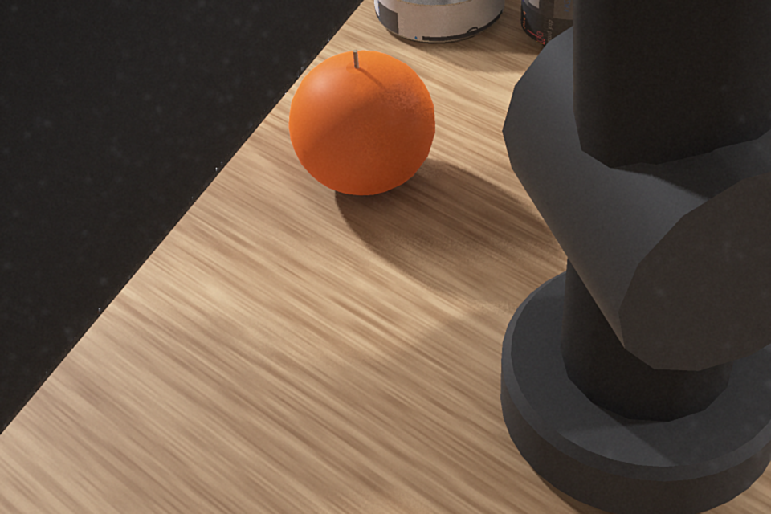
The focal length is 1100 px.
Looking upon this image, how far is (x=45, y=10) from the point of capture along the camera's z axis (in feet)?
0.58

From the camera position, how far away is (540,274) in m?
0.55

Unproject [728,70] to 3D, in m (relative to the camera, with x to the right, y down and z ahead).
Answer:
(0.099, -0.054, 0.317)

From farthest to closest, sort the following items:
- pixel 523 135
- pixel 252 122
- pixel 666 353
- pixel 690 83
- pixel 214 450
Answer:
pixel 214 450, pixel 523 135, pixel 666 353, pixel 690 83, pixel 252 122

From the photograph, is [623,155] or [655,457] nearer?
[623,155]

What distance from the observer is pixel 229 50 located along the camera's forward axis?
0.19 m

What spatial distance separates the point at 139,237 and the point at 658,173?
0.19 m

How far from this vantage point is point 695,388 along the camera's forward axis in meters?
0.43

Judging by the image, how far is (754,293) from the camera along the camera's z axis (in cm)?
37.0

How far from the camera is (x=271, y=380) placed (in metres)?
0.51

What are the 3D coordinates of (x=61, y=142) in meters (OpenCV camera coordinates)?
(-0.054, -0.019, 0.182)

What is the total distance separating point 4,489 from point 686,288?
304mm

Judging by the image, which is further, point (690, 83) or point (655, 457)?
point (655, 457)

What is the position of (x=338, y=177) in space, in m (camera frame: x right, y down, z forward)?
(-0.024, -0.041, 0.564)

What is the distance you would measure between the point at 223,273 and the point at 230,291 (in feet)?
0.05

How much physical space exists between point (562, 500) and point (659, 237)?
162 millimetres

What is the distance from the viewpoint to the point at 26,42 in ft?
0.58

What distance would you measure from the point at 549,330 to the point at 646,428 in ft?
0.21

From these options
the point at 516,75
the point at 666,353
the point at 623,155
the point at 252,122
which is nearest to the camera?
the point at 252,122

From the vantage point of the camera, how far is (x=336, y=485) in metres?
0.47

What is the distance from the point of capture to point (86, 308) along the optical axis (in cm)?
20.4

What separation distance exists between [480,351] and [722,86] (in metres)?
0.22
